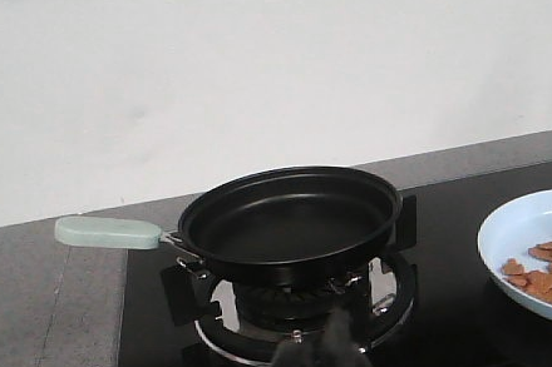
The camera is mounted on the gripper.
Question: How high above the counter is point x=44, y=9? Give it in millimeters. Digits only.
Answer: 216

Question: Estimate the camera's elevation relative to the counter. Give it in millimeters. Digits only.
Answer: 287

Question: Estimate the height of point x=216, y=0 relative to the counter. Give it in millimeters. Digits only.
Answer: 204

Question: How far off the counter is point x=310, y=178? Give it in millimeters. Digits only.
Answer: 82

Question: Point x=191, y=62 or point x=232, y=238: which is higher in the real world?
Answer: point x=191, y=62

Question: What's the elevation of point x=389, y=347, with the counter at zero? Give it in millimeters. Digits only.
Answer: 0

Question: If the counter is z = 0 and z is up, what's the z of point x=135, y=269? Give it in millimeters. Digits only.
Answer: 0

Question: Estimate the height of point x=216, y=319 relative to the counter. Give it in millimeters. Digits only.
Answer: 16

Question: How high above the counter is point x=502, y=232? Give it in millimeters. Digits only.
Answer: 25

